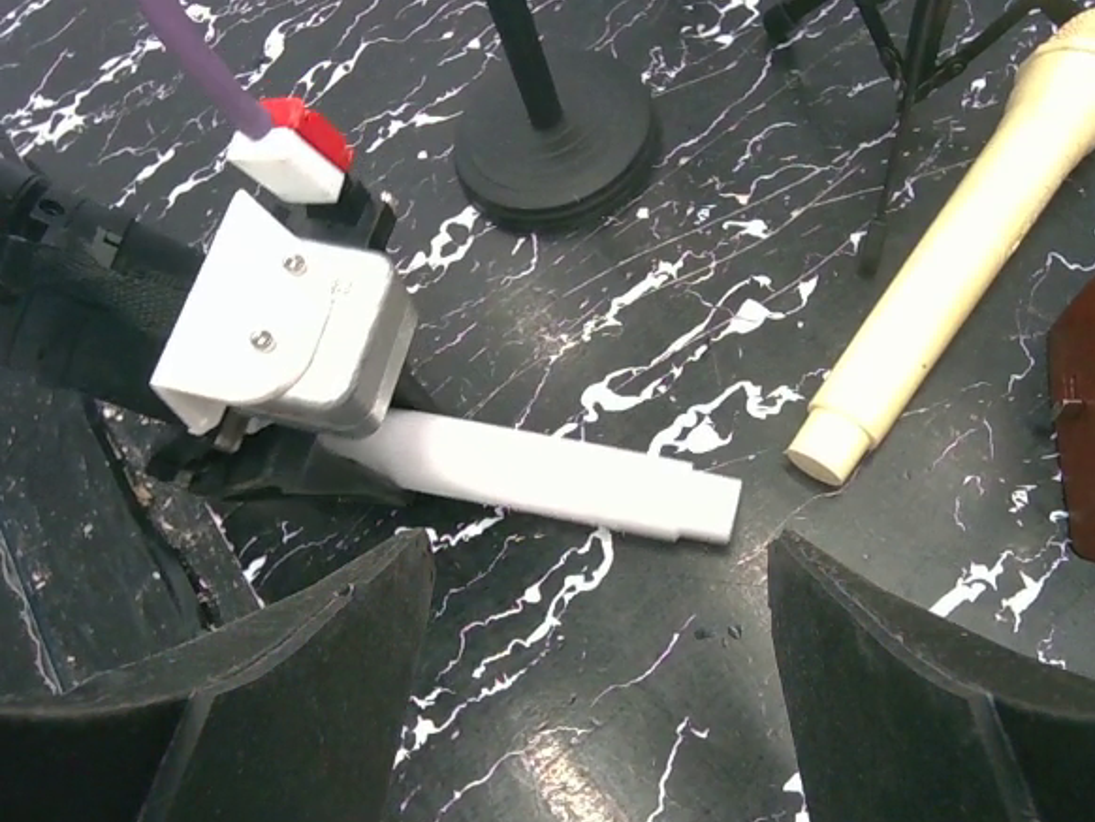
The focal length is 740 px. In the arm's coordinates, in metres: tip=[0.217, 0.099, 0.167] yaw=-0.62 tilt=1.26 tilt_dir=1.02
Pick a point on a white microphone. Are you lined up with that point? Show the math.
White microphone: at (1077, 94)
Where the gripper would land if lowered vertically: (673, 650)
Gap right in the picture ≈ 0.170 m
Gap up in the picture ≈ 0.200 m
Picture right, in the arm's axes = (cos(yaw), sin(yaw)) = (cos(-0.62), sin(-0.62)) = (0.814, -0.581)
Picture up, in the arm's axes = (-sin(yaw), cos(yaw)) = (0.581, 0.814)
Move = gap right × picture right + gap up × picture up = 0.170 × (0.814, -0.581) + 0.200 × (0.581, 0.814) = (0.255, 0.064) m
Target = tip + move = (0.217, 0.099) + (0.255, 0.064) = (0.472, 0.163) m
Length of the move = √(0.255² + 0.064²) = 0.263 m
Lined up (within 0.02 m)? 0.263 ≥ 0.02, so no
